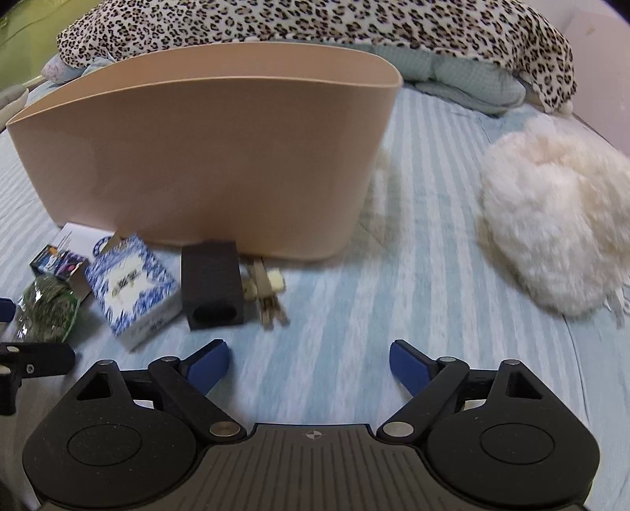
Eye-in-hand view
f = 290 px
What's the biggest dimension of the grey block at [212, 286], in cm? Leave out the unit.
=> 4.7
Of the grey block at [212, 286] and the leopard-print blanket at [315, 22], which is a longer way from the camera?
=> leopard-print blanket
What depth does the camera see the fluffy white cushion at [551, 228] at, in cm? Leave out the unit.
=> 15.3
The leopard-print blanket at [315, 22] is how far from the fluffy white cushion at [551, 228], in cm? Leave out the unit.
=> 61.3
